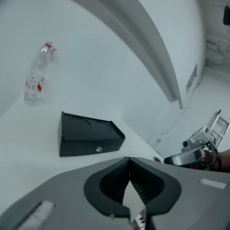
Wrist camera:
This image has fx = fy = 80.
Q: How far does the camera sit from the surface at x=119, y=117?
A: 78.7 centimeters.
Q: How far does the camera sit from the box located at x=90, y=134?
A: 25.8 centimeters.
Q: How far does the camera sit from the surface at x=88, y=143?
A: 23.2 centimeters.
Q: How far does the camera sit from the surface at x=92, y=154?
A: 26.7 centimeters.
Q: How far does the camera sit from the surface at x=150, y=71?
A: 66.1 centimeters.
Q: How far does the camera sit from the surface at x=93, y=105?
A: 58.8 centimeters.
